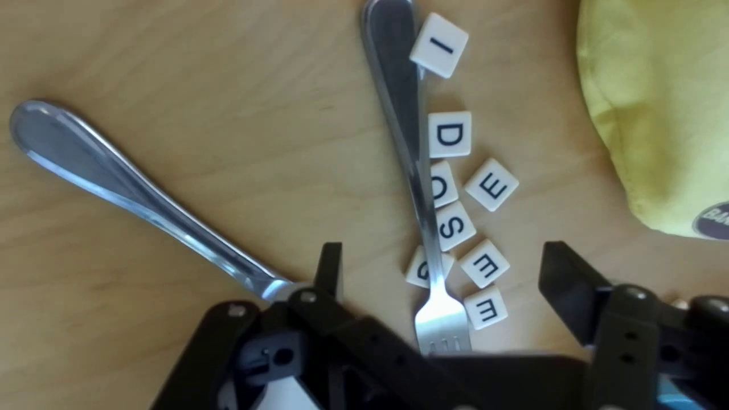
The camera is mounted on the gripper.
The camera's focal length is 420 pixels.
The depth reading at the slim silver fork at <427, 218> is 19 centimetres.
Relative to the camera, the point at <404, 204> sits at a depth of 19 centimetres.
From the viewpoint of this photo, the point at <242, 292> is 20 centimetres away.
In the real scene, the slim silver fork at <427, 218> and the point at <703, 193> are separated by 11 centimetres, point to point.
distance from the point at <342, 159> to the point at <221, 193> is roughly 5 centimetres
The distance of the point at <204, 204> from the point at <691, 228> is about 21 centimetres.
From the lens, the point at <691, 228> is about 18 centimetres away.
